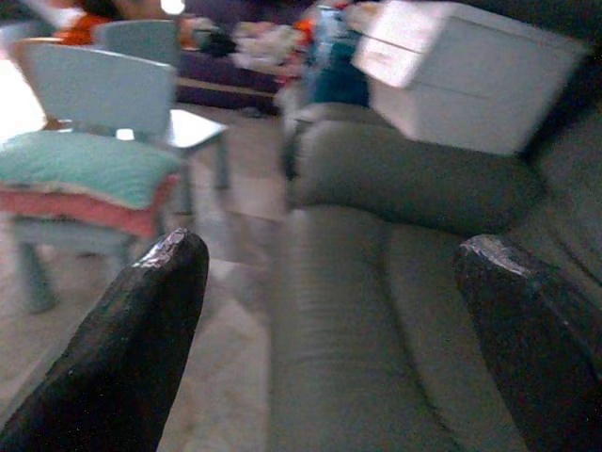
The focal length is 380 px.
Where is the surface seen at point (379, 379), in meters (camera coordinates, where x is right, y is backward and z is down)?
(0.117, -0.574, 0.236)

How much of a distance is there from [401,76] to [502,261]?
90.7cm

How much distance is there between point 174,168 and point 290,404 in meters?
0.704

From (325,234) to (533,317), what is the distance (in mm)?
754

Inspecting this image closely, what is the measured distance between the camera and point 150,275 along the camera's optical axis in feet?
0.239

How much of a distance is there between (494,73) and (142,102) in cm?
87.9

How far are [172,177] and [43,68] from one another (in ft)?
1.395

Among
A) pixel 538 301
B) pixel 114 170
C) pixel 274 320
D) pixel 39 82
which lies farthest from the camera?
pixel 39 82

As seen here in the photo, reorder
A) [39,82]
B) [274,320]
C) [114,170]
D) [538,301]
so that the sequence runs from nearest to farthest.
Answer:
1. [538,301]
2. [274,320]
3. [114,170]
4. [39,82]

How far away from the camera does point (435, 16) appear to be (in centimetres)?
83.7

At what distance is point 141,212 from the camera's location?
91.5 centimetres

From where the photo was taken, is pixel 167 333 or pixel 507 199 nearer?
pixel 167 333

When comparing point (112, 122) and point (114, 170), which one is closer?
point (114, 170)

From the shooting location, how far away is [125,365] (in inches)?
2.42

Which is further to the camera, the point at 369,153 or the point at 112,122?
the point at 112,122

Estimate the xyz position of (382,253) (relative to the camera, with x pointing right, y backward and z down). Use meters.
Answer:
(0.175, -0.828, 0.069)

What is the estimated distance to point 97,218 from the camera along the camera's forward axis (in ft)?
3.096

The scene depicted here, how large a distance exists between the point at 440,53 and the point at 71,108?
95.4cm

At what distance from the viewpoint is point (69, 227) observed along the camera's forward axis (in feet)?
3.150

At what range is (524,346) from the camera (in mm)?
74

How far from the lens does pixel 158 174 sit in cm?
95.8

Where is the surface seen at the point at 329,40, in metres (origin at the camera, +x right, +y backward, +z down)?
(0.092, -1.221, -0.573)

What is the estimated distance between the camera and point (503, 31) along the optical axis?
2.709ft
